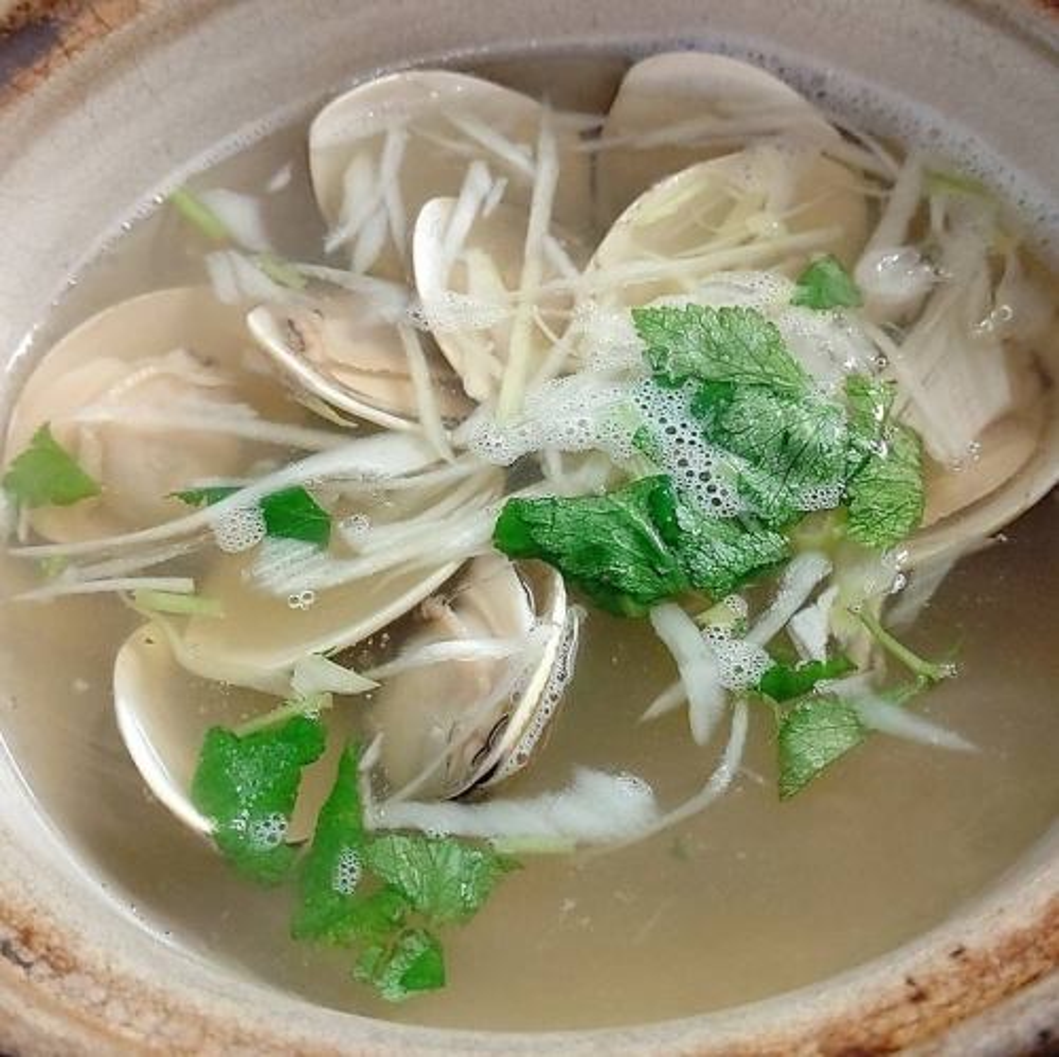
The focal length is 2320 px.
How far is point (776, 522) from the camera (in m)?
0.318
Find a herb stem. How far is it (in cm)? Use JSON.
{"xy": [903, 651], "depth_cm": 31.7}
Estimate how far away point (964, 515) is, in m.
0.324
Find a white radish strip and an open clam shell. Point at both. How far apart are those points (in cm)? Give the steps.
White radish strip: pixel (299, 473), depth ≈ 33.0 cm
Open clam shell: pixel (426, 157), depth ≈ 35.8 cm
Gap in the image plane ≈ 5.2 cm
Depth gap = 35.8 − 33.0 = 2.8 cm
Distance = √(gap in the image plane² + depth gap²) = √(5.2² + 2.8²) = 5.9 cm
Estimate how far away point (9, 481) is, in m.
0.333
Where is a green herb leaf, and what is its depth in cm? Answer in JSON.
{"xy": [335, 865], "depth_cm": 30.3}
